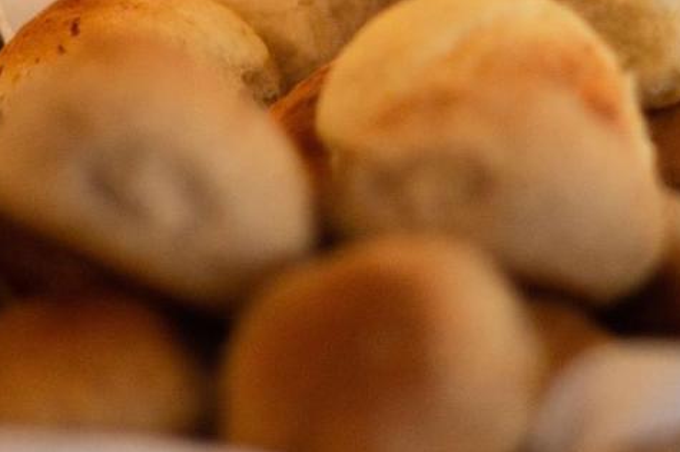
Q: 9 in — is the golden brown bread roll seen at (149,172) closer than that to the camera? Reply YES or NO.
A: NO
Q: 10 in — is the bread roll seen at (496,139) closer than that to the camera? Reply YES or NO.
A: NO
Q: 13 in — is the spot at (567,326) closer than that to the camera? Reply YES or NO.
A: NO
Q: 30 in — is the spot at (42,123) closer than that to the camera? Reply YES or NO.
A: YES
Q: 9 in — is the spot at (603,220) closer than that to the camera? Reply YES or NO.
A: NO
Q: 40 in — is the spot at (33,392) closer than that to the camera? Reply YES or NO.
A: YES
